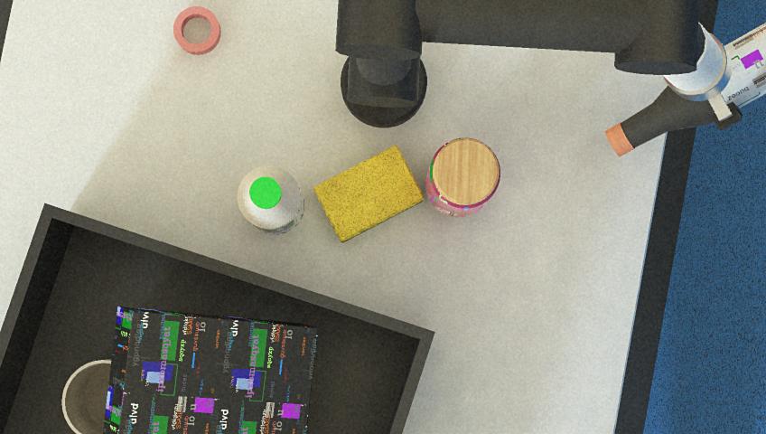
(1) How far is the sponge at pixel [368, 193] from me, looking through this camera? No need to be exact.
Solution: Around 165cm
(2) How far is it from the bottle at pixel [697, 112] over to the sponge at pixel [368, 193]? No need to be exact.
Solution: Around 34cm
(3) Work out whether the spot at pixel [481, 151] or the spot at pixel [652, 325] is the more distant one.
Solution: The spot at pixel [652, 325]
(4) From this vantage point, how far off is the bottle at pixel [697, 112]? No need to be exact.
Solution: Around 155cm
